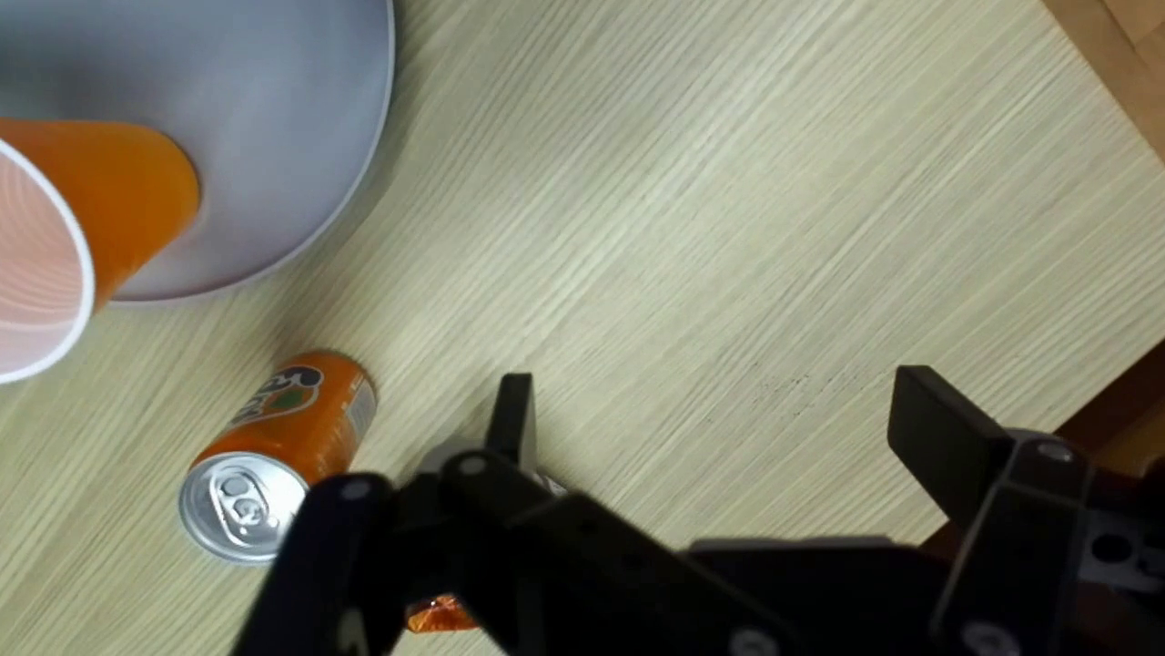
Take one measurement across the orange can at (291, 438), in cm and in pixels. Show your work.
Actual size ~ 11.4 cm
Opposite edges: (201, 546), (357, 361)
Size in pixels = sqrt((357 - 201)**2 + (546 - 361)**2) = 242 px
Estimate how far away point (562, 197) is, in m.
0.341
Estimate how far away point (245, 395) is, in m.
0.363
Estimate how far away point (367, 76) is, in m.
0.311
